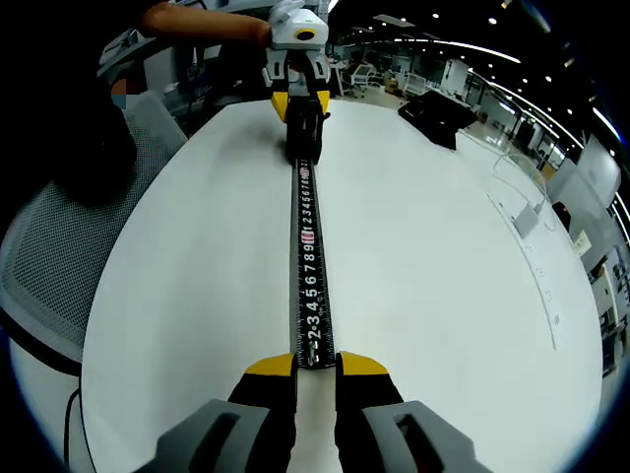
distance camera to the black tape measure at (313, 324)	133 mm.
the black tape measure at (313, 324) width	24 mm.
